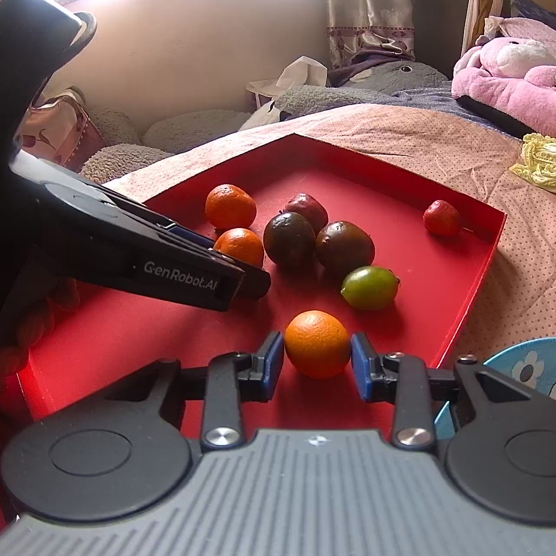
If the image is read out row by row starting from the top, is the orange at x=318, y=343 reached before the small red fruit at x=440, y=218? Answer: No
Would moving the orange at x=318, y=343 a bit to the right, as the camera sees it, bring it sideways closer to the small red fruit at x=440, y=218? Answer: Yes
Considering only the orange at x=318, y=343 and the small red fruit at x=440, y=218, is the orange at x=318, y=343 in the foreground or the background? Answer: The foreground
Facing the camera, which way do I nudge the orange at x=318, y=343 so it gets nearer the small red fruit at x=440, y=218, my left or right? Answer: Left
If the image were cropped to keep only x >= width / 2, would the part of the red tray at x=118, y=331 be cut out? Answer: Yes
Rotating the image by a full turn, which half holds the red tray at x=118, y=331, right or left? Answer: Left
